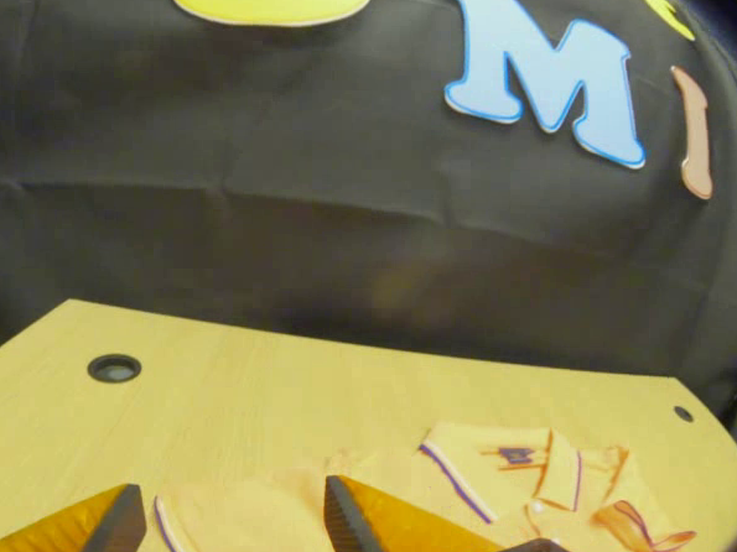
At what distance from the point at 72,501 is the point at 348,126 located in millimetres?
563

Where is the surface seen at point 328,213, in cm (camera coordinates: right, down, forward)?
(-5.1, -9.7, 53.6)

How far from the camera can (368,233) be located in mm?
550

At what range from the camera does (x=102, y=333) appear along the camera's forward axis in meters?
0.38

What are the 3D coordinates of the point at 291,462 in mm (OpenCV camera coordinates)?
(-52, 167, 278)

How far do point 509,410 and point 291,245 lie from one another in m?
0.37

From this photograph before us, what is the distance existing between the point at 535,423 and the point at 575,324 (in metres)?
0.28

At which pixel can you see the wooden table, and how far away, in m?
(208, 410), 0.313 m

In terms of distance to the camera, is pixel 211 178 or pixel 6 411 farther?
pixel 211 178

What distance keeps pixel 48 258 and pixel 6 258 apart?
0.298 feet

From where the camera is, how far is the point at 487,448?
0.33 m

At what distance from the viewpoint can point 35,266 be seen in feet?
1.50

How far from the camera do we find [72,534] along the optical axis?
68mm

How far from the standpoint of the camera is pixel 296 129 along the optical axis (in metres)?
0.51

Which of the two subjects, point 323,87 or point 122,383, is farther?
point 323,87

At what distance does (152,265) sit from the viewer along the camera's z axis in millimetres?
505

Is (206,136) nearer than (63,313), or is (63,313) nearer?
(63,313)

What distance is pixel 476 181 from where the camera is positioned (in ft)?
1.80
